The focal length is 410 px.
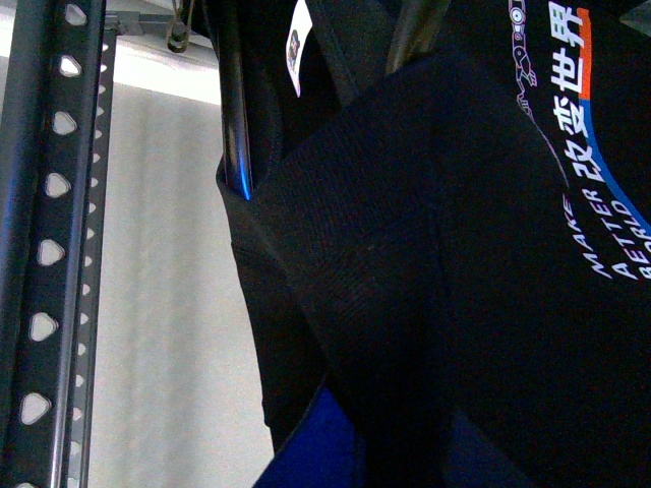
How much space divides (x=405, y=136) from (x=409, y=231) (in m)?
0.016

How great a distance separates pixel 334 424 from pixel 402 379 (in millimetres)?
14

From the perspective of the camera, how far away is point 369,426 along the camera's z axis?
0.227 ft

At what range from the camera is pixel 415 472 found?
2.58 inches

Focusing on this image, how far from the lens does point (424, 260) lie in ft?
0.218

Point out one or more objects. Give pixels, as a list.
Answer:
- brighter band (154, 74)

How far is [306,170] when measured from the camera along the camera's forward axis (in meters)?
0.069

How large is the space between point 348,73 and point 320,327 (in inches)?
2.04

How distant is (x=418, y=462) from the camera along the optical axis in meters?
0.064

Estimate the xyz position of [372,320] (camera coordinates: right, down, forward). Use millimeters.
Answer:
(8, 12, 67)

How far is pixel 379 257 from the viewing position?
6.5 cm

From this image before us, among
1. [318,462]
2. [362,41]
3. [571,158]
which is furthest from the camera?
[571,158]

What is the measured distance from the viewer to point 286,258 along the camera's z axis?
7.1 centimetres

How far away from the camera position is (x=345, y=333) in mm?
69

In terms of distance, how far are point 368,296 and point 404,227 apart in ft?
0.041

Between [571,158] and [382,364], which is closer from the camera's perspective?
[382,364]

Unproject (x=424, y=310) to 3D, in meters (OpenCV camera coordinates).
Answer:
(0.016, 0.010, 0.067)

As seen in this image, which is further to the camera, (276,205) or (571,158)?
(571,158)
